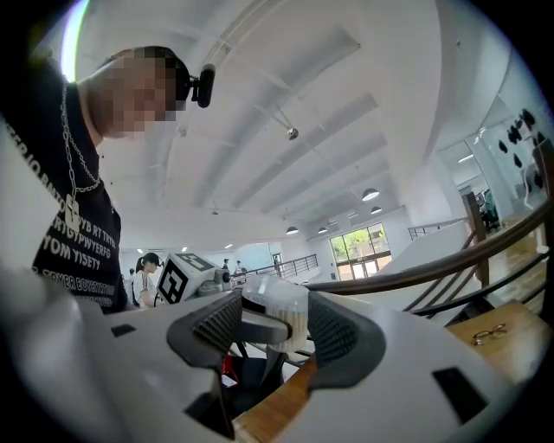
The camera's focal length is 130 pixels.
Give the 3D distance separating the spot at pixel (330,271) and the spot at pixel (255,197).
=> 4.89 metres
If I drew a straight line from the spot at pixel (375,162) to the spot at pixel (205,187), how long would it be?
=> 5.66 metres
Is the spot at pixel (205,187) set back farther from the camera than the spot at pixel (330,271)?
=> nope
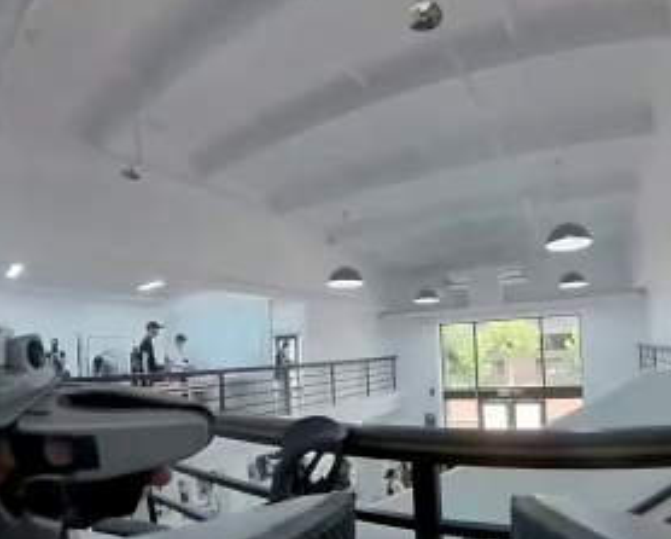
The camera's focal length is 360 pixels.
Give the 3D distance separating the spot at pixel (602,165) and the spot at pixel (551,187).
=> 0.83 metres
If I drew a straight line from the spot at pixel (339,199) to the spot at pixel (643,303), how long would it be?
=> 5.37 metres
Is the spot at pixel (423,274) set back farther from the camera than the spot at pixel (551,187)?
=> yep
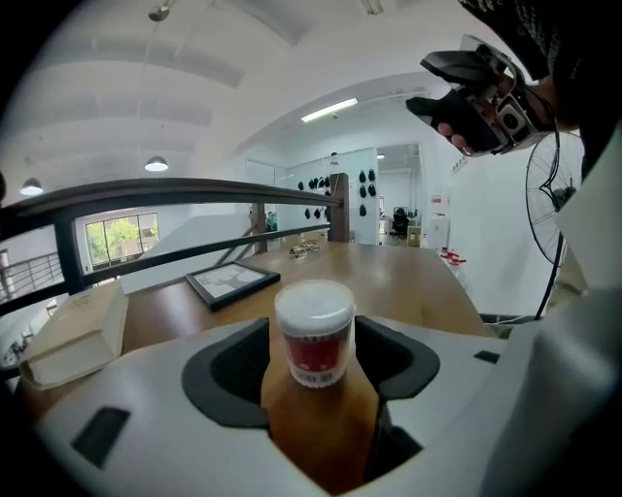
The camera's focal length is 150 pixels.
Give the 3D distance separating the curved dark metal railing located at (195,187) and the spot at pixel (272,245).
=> 3.89 metres
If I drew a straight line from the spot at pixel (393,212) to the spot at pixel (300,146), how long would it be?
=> 4.74 metres
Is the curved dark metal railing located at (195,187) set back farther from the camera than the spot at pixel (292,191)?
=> nope
